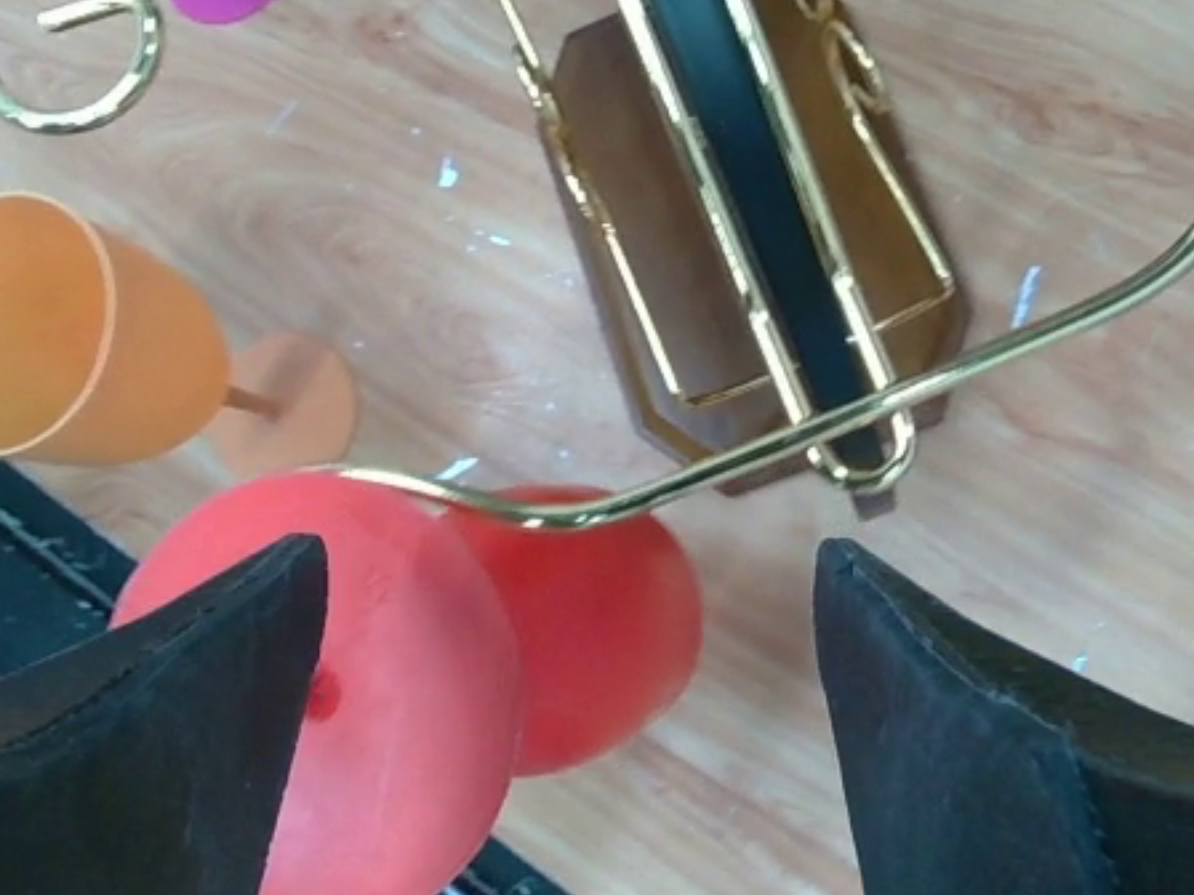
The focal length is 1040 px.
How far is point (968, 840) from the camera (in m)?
0.09
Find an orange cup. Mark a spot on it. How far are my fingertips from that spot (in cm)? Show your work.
Where the fingertips would meet: at (565, 566), depth ~ 14.9 cm
Orange cup: at (46, 342), depth ~ 36.5 cm
Ahead = object depth - fingertip depth = 36.5 - 14.9 = 21.6 cm
Right of the fingertips ~ -19.4 cm
Down from the fingertips ~ -5.1 cm
Total distance = sqrt(ahead**2 + right**2 + down**2) = sqrt(21.6**2 + (-19.4)**2 + (-5.1)**2) = 29.5 cm
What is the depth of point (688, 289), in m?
0.42
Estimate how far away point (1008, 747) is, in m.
0.08
